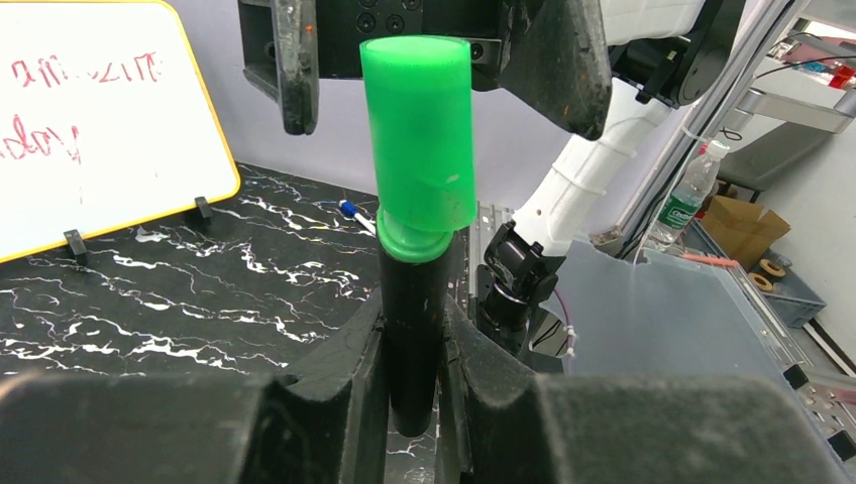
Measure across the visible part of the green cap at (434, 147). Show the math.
True span ≈ 1.8 cm
Edges: (373, 150), (473, 146)
Apparent span = √((473 − 373)² + (150 − 146)²) = 100 px
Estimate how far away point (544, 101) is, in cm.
12.0
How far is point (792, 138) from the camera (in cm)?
240.8
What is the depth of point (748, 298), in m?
0.824
